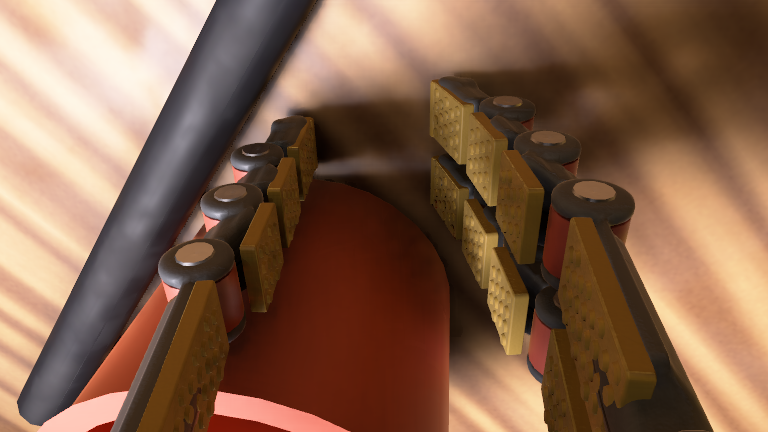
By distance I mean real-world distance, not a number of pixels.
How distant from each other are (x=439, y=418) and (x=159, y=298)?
8.3 cm

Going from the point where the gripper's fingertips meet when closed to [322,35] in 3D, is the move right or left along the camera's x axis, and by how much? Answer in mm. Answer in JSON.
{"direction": "left", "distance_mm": 20}

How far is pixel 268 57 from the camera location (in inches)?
6.23

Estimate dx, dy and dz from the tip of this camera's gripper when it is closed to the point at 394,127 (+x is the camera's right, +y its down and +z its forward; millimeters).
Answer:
(3, -14, 15)

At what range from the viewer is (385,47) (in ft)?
0.556

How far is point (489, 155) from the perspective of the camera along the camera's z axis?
132mm

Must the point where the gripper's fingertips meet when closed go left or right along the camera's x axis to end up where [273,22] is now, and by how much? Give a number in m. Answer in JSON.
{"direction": "left", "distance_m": 0.031}

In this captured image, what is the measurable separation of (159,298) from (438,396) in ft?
0.268

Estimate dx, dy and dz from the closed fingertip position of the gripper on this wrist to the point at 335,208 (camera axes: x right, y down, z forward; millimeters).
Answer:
(-16, 13, 9)

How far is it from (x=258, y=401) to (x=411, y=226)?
0.097 meters

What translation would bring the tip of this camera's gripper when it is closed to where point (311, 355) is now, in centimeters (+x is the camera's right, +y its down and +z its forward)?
(-1.7, 4.7, -4.3)

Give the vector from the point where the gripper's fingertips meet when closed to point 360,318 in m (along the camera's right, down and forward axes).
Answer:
(-0.007, 0.042, -0.026)

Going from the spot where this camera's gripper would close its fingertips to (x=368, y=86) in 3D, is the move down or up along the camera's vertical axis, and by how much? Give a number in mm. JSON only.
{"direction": "up", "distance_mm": 26}

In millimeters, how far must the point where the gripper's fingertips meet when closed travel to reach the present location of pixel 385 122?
21

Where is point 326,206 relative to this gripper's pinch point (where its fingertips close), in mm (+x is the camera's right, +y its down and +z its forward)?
(-19, 12, 9)

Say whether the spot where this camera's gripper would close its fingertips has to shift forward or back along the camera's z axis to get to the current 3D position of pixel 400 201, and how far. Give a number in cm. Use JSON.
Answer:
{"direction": "forward", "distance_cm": 2.9}

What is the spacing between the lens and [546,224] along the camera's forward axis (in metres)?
0.117

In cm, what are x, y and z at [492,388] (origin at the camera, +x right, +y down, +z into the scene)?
(4.8, 7.6, 24.1)

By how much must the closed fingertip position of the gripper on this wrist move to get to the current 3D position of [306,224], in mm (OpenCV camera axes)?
(-24, 18, -1)

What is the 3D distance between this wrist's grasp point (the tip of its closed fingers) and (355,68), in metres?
0.033
